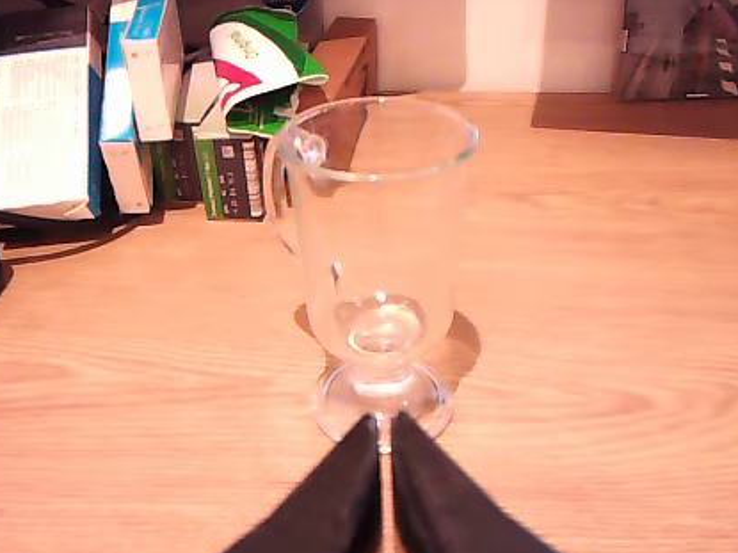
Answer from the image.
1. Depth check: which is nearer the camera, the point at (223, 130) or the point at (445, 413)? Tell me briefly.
The point at (445, 413).
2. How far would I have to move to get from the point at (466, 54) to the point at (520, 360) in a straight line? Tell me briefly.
Straight line: 31.7 centimeters.
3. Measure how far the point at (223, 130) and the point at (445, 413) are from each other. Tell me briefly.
I get 19.2 centimeters.
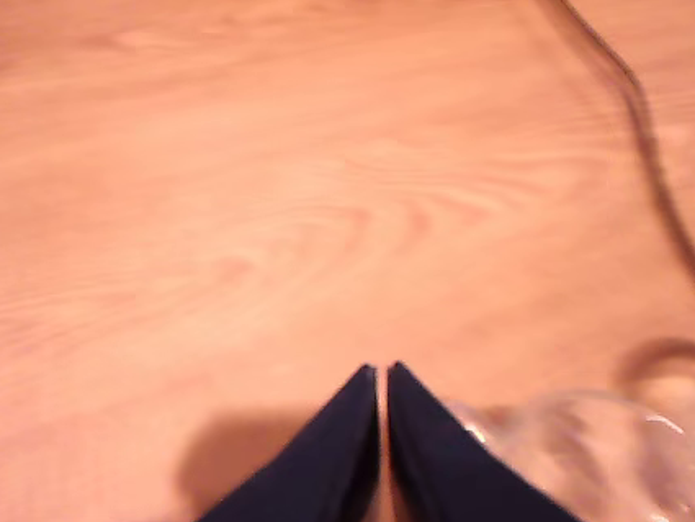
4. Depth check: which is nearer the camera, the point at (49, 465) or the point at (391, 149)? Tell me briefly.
The point at (49, 465).
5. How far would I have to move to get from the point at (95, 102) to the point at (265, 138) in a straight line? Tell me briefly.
Straight line: 9.3 centimeters.
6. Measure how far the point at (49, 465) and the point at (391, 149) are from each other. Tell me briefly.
I get 21.4 centimeters.
